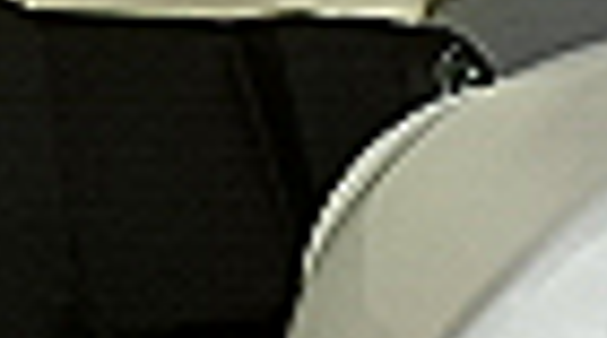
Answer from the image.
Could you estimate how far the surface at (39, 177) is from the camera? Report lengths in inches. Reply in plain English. Along the camera's viewing axis, the surface at (39, 177) is 17.7 inches out.
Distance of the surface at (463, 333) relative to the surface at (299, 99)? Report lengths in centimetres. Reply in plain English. distance from the surface at (299, 99) to the surface at (463, 333) is roughly 47.8 centimetres
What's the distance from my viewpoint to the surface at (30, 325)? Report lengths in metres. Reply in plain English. The surface at (30, 325) lies at roughly 0.420 metres from the camera.
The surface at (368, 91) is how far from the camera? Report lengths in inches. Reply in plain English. The z-distance from the camera to the surface at (368, 91) is 25.3 inches.
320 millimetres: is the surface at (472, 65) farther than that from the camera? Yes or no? Yes
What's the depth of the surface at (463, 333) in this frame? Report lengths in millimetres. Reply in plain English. The z-distance from the camera to the surface at (463, 333) is 132 millimetres.
